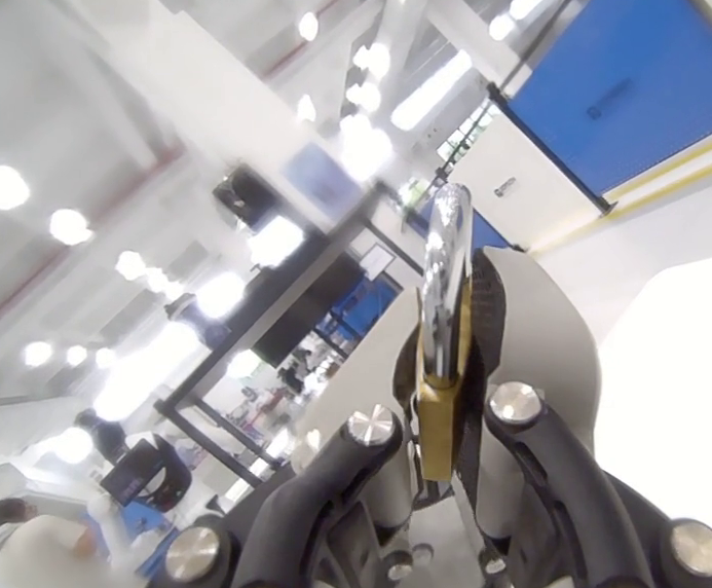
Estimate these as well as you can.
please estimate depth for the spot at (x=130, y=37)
The camera is 3.569 meters from the spot at (x=130, y=37).
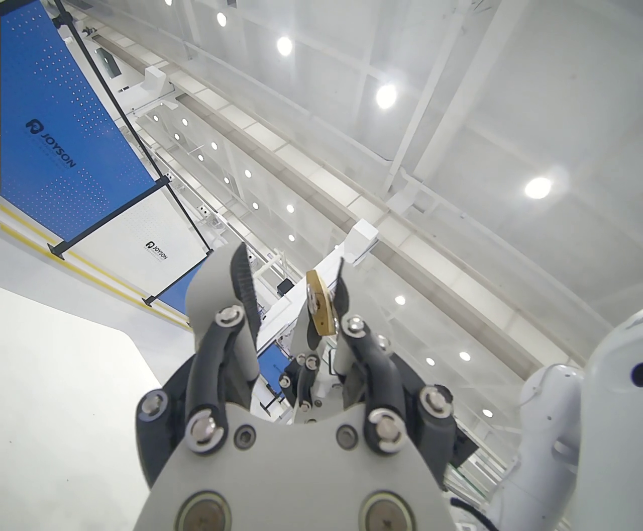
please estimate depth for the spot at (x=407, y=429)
The camera is 0.075 meters from the spot at (x=407, y=429).
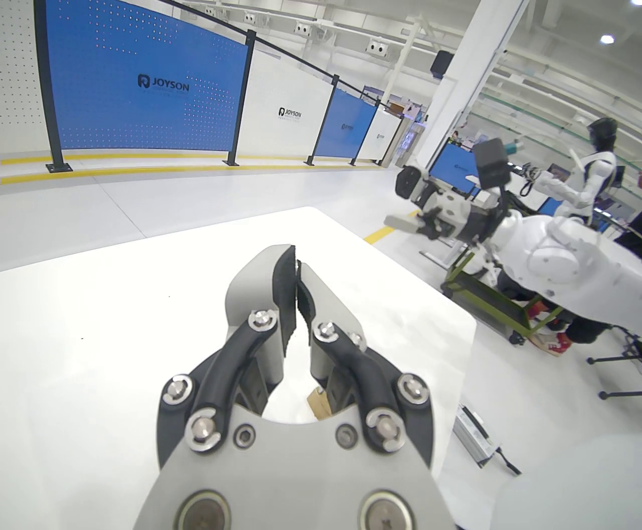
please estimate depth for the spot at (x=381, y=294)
The camera is 0.567 meters from the spot at (x=381, y=294).
